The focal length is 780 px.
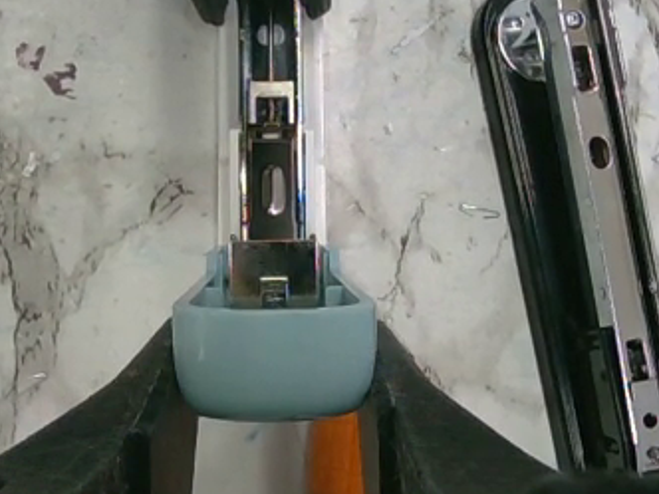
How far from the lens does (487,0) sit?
234 mm

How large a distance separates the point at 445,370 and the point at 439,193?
0.169 ft

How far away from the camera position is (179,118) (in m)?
0.224

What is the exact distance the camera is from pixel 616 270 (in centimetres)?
20.6

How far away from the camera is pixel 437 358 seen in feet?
0.732

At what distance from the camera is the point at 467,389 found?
0.732 ft

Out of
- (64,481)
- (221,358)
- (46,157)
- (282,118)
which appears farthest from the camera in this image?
(46,157)

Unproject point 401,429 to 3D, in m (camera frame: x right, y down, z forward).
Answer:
(0.009, 0.022, 0.094)

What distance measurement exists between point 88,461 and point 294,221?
0.349 feet

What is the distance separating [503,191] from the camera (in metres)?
0.233

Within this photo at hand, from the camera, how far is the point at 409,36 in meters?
0.236

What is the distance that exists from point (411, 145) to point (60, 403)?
12.3 cm

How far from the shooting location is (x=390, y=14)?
236 mm

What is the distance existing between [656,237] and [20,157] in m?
0.188

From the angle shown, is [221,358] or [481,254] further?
[481,254]

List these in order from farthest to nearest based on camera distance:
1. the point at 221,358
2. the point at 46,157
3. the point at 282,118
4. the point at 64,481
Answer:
the point at 46,157 > the point at 282,118 > the point at 221,358 > the point at 64,481

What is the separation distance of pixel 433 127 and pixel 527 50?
0.116 feet

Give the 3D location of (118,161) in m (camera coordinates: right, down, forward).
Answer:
(-0.060, -0.024, 0.220)

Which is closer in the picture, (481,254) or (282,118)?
(282,118)

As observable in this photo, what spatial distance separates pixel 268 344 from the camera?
10.8cm

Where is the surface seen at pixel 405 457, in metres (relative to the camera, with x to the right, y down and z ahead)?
(0.009, 0.024, 0.088)

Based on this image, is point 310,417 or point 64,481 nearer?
point 64,481

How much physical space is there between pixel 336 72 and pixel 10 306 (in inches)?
4.49
